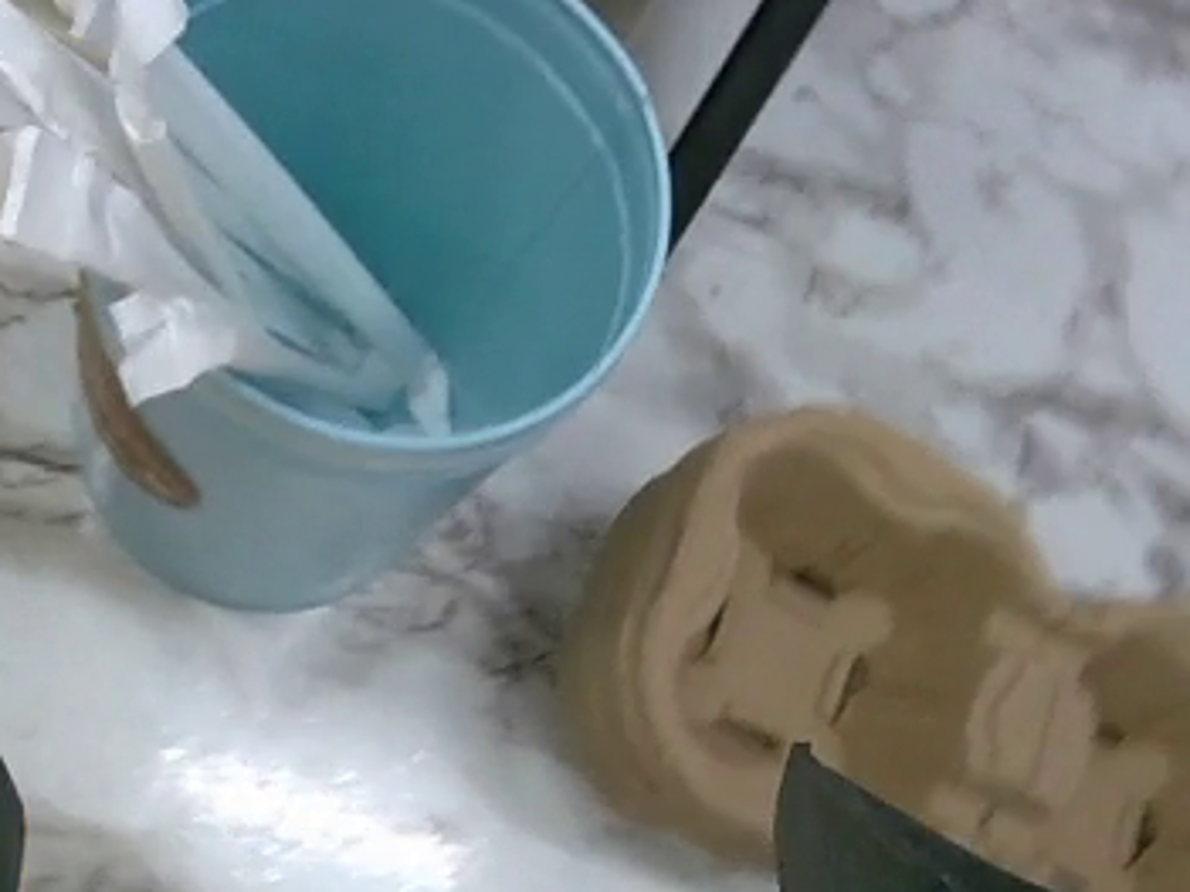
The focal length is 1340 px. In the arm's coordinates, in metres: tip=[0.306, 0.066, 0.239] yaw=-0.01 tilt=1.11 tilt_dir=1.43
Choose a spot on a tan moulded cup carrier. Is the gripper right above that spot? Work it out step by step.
Tan moulded cup carrier: at (961, 683)
Where the gripper would land: (215, 872)
Offset right in the picture: about 0.179 m
Offset up in the picture: about 0.045 m
Picture right, in the arm's axes = (cos(yaw), sin(yaw)) = (cos(-0.01), sin(-0.01)) = (1.000, -0.010)
Picture up, in the arm's axes = (-sin(yaw), cos(yaw)) = (0.010, 1.000)
Move = offset right * picture right + offset up * picture up = 0.179 * (1.000, -0.010) + 0.045 * (0.010, 1.000) = (0.179, 0.043) m
New position = tip + move = (0.306, 0.066) + (0.179, 0.043) = (0.485, 0.109) m
Length of the move = sqrt(0.179^2 + 0.043^2) = 0.184 m
Lined up (within 0.02 m)? 0.184 >= 0.02, so no
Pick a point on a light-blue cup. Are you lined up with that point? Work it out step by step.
Light-blue cup: at (489, 235)
Where the gripper would land: (215, 872)
Offset right in the picture: about 0.052 m
Offset up in the picture: about 0.145 m
Picture right, in the arm's axes = (cos(yaw), sin(yaw)) = (cos(-0.01), sin(-0.01)) = (1.000, -0.010)
Picture up, in the arm's axes = (-sin(yaw), cos(yaw)) = (0.010, 1.000)
Move = offset right * picture right + offset up * picture up = 0.052 * (1.000, -0.010) + 0.145 * (0.010, 1.000) = (0.053, 0.144) m
New position = tip + move = (0.306, 0.066) + (0.053, 0.144) = (0.359, 0.210) m
Length of the move = sqrt(0.053^2 + 0.144^2) = 0.153 m
Lined up (within 0.02 m)? 0.153 >= 0.02, so no
